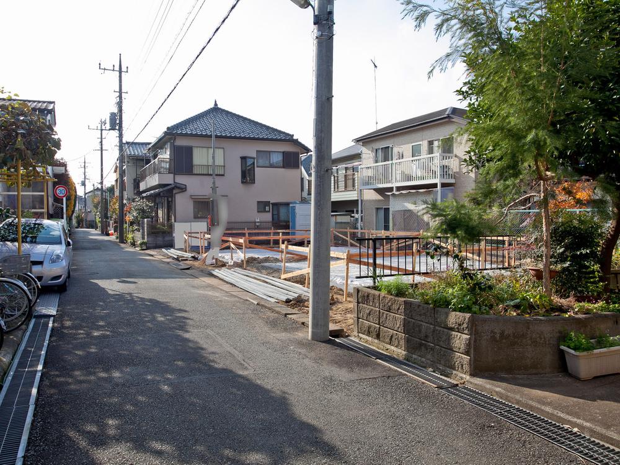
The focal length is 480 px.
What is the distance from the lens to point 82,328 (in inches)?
290

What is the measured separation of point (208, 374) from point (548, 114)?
4686 millimetres

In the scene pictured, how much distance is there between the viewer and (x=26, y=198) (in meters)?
20.7

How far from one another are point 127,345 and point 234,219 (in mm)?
24324

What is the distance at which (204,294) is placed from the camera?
35.7ft

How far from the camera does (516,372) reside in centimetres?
507

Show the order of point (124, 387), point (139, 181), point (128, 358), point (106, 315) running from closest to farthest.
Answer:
point (124, 387), point (128, 358), point (106, 315), point (139, 181)

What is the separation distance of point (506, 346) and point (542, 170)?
2.20 meters

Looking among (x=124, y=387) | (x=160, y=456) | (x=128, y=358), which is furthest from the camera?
(x=128, y=358)

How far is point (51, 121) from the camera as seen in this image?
25547 mm

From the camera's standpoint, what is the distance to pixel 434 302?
554cm

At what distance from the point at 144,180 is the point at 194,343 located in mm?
31767

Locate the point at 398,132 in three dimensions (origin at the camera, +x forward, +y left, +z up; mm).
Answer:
(22703, -4189, 4685)

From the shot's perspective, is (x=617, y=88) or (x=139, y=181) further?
(x=139, y=181)

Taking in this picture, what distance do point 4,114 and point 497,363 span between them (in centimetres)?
817

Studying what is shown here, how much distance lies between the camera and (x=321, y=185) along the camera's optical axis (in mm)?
6762

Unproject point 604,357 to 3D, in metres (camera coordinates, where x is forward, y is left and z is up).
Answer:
(5.00, -3.06, -1.30)

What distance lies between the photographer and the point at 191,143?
29.7 metres

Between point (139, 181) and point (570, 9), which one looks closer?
point (570, 9)

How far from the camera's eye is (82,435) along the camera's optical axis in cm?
379

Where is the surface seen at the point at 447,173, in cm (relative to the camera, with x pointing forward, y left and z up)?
(1947, -557, 237)

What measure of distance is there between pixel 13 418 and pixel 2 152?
5.09 meters

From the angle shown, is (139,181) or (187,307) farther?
(139,181)
